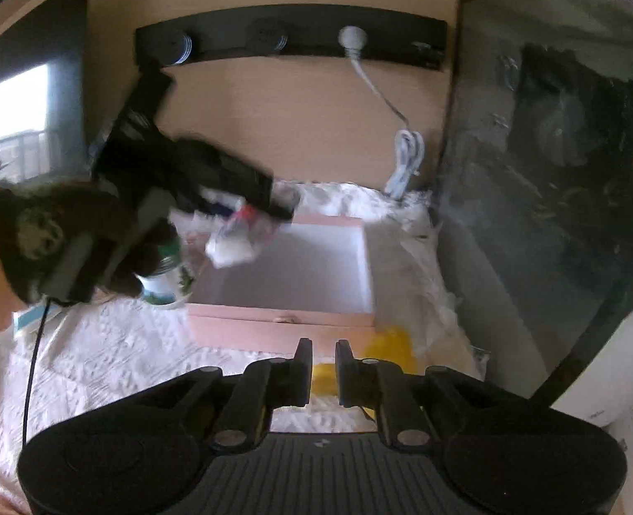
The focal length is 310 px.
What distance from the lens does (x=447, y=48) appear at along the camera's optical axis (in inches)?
14.76

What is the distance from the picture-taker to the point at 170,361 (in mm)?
309

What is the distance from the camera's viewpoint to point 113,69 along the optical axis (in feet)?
1.344

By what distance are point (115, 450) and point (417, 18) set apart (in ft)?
1.758

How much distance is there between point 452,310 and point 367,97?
0.347 m

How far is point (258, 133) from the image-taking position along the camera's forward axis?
49.0 centimetres

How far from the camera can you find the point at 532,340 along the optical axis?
0.201 metres

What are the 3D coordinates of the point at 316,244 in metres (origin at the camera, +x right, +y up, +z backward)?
(0.000, 0.020, -0.480)

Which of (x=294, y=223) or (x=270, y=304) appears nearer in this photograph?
(x=270, y=304)

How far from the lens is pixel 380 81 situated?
1.412ft

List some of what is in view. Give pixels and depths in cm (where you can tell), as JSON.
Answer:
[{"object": "white-covered table", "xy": [110, 346], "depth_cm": 31.5}, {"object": "yellow soft toy", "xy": [390, 346]}, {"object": "pink box", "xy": [276, 325], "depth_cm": 31.4}]

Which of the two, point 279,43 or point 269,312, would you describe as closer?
point 269,312

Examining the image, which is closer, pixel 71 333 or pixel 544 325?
pixel 544 325

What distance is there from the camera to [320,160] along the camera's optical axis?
51.3 centimetres

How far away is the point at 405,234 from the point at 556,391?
282 millimetres

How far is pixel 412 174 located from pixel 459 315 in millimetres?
246

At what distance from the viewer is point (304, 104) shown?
46.0 centimetres

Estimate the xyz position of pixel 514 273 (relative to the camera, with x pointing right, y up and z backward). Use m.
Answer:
(0.179, -0.012, -0.241)
